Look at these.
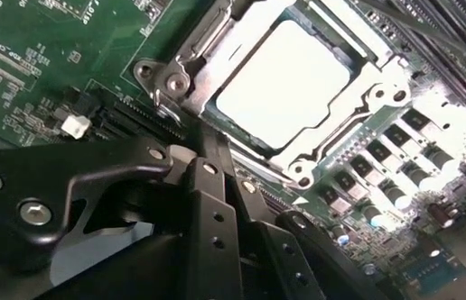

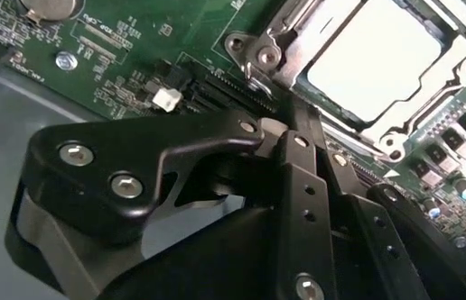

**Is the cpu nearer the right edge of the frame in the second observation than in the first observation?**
Yes.

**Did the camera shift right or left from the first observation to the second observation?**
Left.

